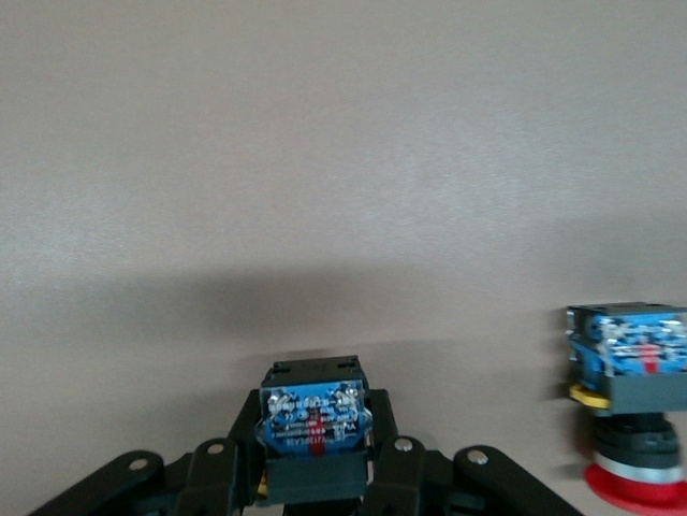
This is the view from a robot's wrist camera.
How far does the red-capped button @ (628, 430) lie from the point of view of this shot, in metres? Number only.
0.159
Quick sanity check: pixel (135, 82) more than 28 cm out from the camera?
no
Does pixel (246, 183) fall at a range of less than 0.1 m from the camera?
no
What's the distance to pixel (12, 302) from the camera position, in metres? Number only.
0.189
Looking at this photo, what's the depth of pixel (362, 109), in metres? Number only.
0.179
